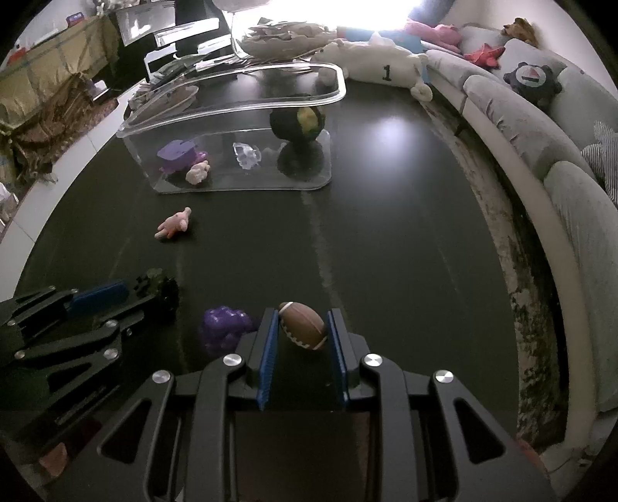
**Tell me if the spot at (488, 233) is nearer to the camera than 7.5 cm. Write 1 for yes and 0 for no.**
0

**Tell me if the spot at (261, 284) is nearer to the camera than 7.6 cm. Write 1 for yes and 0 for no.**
0

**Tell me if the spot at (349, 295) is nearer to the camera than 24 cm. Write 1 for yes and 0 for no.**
1

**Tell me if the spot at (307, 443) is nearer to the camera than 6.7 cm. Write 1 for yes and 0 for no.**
0

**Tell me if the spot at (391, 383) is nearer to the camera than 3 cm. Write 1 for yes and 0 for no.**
0

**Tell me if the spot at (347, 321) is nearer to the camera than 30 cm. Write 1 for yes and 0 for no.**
1

